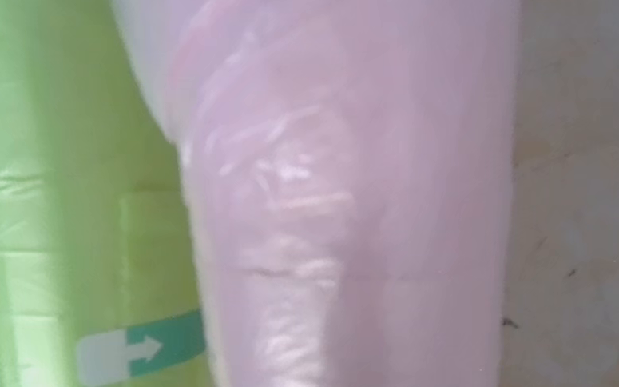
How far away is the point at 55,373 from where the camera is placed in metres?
0.105

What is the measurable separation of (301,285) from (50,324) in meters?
0.064

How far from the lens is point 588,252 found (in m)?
0.105

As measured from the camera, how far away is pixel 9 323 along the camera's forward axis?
0.107 m

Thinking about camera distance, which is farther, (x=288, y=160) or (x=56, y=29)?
(x=56, y=29)

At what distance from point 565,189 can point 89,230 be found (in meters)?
0.093

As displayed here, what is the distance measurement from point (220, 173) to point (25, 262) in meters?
0.059

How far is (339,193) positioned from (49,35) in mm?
65

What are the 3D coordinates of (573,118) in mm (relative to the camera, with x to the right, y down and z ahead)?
(53, -14, 104)

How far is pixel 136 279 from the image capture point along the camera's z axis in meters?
0.108

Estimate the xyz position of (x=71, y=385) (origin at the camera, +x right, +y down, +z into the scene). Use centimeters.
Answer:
(-4.5, 3.5, 10.5)

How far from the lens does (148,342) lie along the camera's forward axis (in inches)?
4.32

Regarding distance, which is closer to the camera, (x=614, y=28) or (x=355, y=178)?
(x=355, y=178)

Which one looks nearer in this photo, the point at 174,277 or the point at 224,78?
the point at 224,78

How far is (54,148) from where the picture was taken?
10.1 centimetres

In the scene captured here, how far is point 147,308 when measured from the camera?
0.109 meters

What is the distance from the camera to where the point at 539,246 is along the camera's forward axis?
0.109 meters

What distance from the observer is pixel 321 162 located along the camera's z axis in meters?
0.060

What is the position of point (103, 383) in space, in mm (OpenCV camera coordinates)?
(-39, 35, 106)

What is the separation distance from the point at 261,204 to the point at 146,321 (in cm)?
5.9
